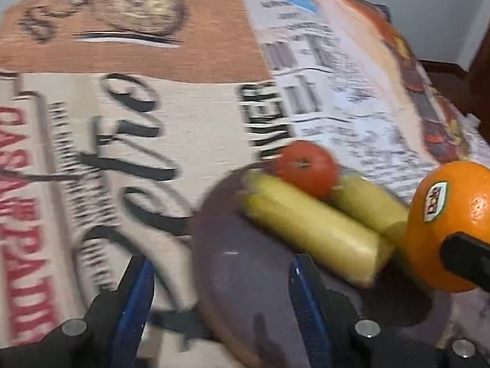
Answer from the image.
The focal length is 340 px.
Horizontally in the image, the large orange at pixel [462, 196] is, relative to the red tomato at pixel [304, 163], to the right.
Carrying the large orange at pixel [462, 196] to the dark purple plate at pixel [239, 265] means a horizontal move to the left in the frame.
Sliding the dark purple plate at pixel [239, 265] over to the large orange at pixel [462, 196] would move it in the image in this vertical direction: up.
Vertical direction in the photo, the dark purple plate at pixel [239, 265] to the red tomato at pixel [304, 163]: up.
